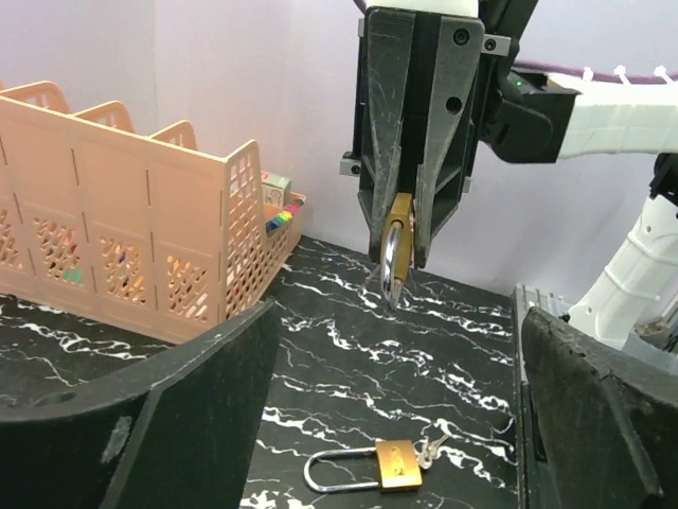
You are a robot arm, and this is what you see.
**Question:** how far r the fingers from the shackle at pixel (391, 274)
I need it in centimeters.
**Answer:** Approx. 3.8 cm.

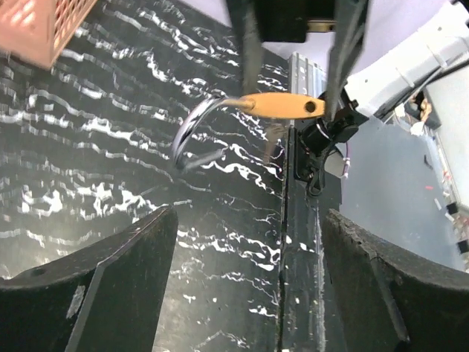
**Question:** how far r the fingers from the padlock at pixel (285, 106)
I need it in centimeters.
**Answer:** Approx. 9.2 cm.

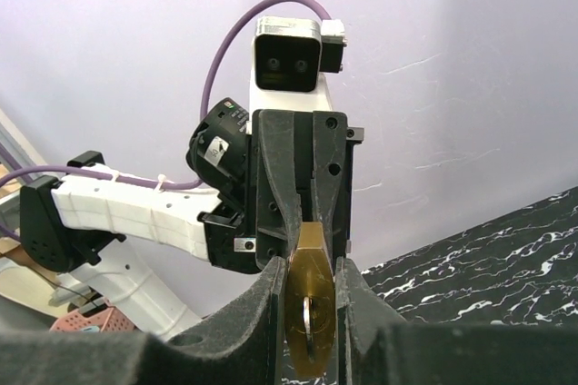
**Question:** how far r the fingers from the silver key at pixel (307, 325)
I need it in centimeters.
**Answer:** Approx. 3.1 cm.

